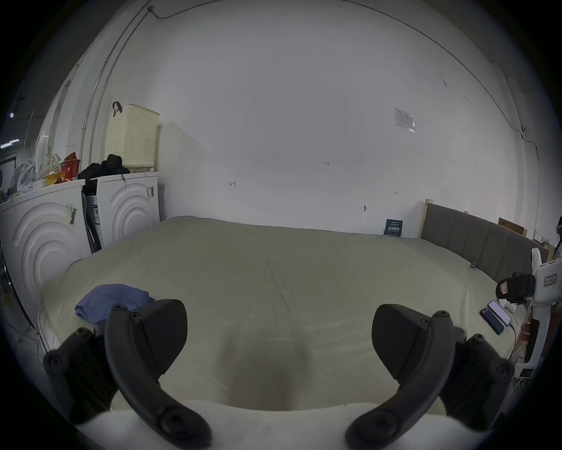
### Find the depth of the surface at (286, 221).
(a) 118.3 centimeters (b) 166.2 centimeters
a

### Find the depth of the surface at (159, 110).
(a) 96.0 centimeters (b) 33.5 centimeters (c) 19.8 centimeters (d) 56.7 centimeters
a

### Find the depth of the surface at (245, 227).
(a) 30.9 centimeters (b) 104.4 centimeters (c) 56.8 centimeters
b

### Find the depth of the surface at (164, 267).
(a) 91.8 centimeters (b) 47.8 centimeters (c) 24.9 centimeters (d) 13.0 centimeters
b

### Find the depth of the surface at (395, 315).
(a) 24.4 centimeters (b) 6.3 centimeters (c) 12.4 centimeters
b

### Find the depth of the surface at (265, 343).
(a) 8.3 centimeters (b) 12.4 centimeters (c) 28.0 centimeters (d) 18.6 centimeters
c

